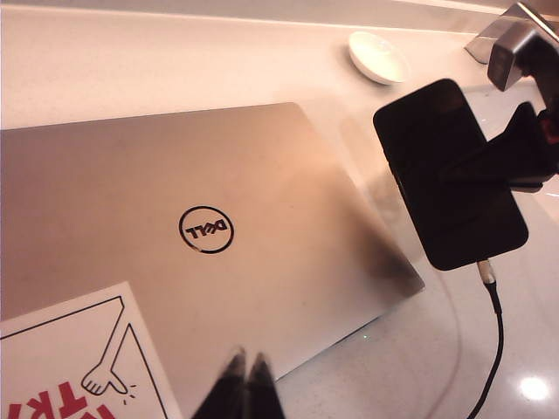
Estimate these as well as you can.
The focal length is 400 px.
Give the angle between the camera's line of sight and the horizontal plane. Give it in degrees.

48

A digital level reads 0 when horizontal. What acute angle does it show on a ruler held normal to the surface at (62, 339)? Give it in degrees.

89

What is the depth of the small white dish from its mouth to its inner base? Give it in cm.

1.4

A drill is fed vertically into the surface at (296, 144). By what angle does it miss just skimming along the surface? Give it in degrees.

90

